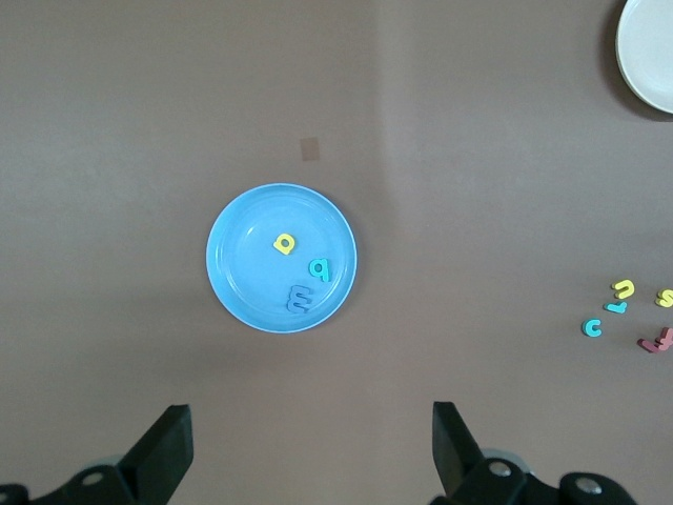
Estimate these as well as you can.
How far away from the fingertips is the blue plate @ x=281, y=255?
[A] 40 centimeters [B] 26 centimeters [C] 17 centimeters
[A]
